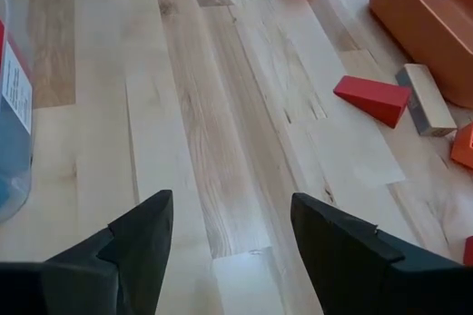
Measured against the claw, the red wedge lies right.
Along the gripper's pointing direction, the red wedge lies ahead of the fingertips by 174 millimeters.
